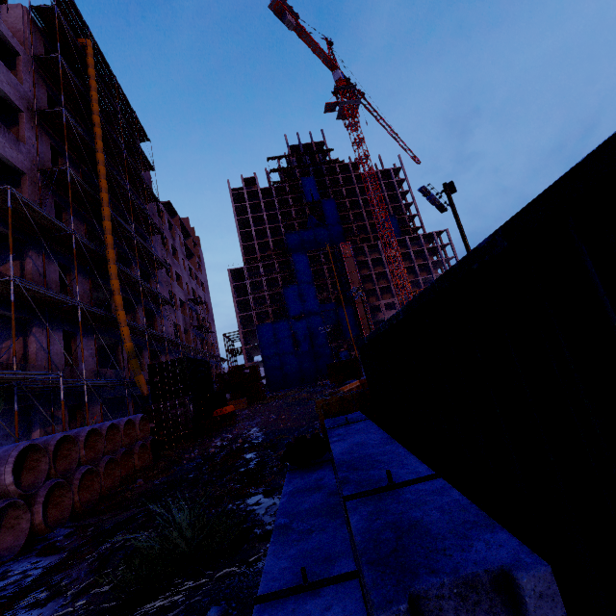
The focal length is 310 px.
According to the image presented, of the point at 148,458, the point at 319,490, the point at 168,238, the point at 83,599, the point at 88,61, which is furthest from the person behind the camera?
the point at 168,238

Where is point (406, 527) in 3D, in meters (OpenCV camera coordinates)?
(0.44, 0.99, 1.38)

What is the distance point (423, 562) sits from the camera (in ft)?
3.72

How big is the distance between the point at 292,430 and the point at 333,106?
8702cm

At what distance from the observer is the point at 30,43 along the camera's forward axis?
19.1 metres

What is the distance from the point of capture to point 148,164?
34.1 meters

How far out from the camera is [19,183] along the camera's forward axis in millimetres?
16656

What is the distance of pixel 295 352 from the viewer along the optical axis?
72062mm

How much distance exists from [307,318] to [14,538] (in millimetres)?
67782

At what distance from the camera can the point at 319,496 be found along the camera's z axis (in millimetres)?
2938

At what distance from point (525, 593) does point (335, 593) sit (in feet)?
3.41

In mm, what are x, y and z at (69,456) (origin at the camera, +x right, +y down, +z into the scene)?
(-6901, 4308, 8922)

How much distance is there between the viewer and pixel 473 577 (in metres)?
1.03

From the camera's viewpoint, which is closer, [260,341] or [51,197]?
[51,197]

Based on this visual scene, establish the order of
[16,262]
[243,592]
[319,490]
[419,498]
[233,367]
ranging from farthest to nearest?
[233,367] → [16,262] → [243,592] → [319,490] → [419,498]

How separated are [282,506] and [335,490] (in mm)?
523

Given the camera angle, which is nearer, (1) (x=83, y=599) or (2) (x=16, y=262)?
(1) (x=83, y=599)

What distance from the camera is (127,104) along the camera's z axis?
31.2 meters

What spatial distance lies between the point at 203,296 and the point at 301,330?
2504cm

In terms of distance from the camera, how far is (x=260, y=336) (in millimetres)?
72250

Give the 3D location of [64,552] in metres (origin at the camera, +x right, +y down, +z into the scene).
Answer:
(-5.12, 5.14, 6.46)

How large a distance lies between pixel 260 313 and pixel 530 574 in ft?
255
